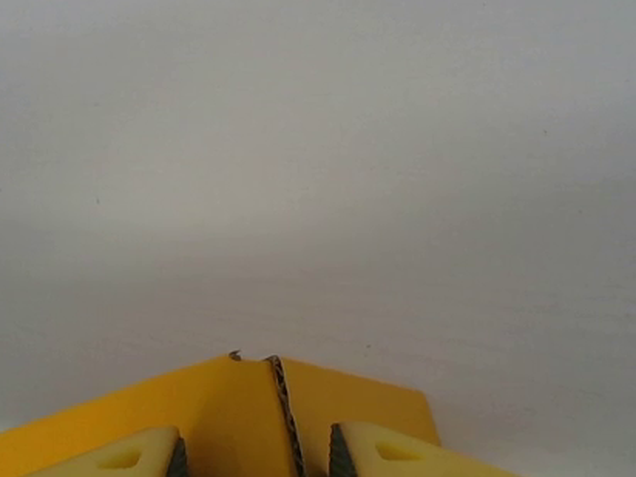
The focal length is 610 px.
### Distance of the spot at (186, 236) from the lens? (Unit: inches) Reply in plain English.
Roughly 9.0 inches from the viewpoint.

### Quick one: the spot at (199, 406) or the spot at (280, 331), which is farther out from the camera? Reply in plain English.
The spot at (280, 331), by depth.

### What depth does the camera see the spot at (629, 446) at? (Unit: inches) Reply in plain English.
About 6.3 inches.

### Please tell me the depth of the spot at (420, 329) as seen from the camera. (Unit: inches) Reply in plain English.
Looks like 7.4 inches.

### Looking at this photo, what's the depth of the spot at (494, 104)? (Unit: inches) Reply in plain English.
Depth: 7.8 inches.

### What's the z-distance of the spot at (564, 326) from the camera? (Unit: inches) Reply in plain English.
6.8 inches from the camera.

